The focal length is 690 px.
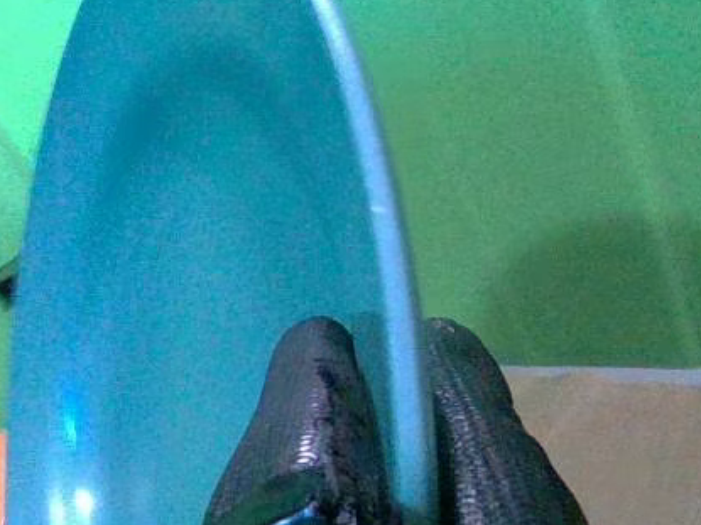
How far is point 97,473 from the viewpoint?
7.94 inches

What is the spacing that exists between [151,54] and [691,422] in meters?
0.289

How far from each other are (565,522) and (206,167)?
0.110m

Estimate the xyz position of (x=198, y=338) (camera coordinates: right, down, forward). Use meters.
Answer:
(-0.036, 0.018, 0.158)

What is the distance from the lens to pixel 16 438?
213 mm

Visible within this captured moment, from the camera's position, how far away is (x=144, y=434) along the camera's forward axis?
0.185 meters

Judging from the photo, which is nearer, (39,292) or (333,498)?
(333,498)

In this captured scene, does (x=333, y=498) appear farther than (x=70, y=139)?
No

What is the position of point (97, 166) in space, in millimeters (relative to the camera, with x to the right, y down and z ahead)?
(-70, -27, 188)

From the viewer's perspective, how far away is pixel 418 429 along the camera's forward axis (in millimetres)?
66

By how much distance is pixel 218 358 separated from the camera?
0.149m

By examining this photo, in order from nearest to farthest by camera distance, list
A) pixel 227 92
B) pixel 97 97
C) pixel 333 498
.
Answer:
pixel 333 498, pixel 227 92, pixel 97 97

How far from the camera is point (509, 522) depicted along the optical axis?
60 mm

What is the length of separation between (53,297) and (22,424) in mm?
43

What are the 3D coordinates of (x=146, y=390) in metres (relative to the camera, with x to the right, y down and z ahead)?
(-0.056, 0.035, 0.184)

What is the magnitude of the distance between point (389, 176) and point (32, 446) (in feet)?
0.612

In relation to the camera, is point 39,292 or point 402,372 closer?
point 402,372

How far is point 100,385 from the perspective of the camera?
0.203 m

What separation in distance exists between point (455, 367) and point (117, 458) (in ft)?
0.494

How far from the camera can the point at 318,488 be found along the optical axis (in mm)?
61

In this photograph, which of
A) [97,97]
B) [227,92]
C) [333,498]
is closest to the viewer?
[333,498]

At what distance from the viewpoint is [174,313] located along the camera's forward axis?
0.168 metres
